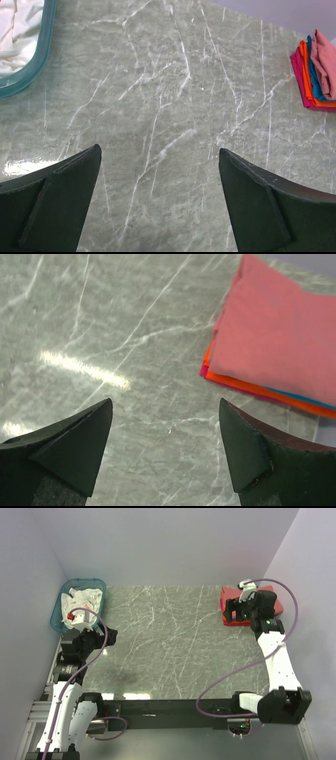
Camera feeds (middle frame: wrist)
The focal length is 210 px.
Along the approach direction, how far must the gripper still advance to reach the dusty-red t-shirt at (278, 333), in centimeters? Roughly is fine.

around 18 cm

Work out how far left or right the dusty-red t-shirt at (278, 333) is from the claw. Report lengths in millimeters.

right 170 mm

